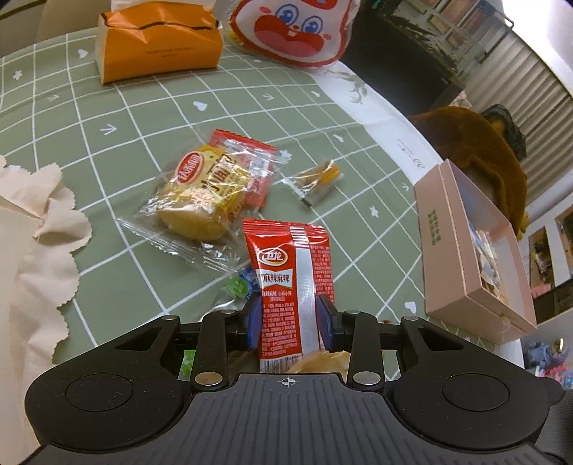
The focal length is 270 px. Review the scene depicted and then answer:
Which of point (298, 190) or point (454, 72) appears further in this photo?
point (454, 72)

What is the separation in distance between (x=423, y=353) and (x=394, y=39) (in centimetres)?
221.8

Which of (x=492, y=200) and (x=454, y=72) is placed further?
(x=454, y=72)

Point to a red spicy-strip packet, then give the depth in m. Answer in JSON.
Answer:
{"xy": [290, 286], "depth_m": 0.153}

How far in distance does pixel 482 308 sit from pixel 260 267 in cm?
21.7

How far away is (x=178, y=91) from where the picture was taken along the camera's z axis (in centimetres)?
24.4

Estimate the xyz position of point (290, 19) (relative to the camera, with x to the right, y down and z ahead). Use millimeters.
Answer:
(6, -330, 308)

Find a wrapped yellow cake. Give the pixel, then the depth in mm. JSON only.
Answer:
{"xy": [201, 200], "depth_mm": 155}

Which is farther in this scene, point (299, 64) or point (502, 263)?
point (299, 64)

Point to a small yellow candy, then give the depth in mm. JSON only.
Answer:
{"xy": [318, 178], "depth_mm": 239}

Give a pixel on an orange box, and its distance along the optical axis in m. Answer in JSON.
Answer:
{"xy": [157, 39], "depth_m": 0.202}

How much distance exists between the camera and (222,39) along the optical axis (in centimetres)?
26.3

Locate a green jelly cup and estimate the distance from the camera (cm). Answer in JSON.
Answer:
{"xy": [237, 286], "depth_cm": 16.6}

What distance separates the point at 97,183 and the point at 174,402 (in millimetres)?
179

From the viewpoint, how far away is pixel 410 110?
1698 millimetres

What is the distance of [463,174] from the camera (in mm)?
303

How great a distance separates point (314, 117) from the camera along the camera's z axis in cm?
32.3

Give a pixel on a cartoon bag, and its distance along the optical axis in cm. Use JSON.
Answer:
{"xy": [294, 28], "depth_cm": 32.3}

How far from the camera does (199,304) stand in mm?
157

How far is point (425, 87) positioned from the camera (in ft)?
5.007

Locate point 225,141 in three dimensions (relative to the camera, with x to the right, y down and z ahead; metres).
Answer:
(-0.053, -0.083, 0.221)

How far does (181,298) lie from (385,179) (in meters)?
0.276

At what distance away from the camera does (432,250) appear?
26.3 cm
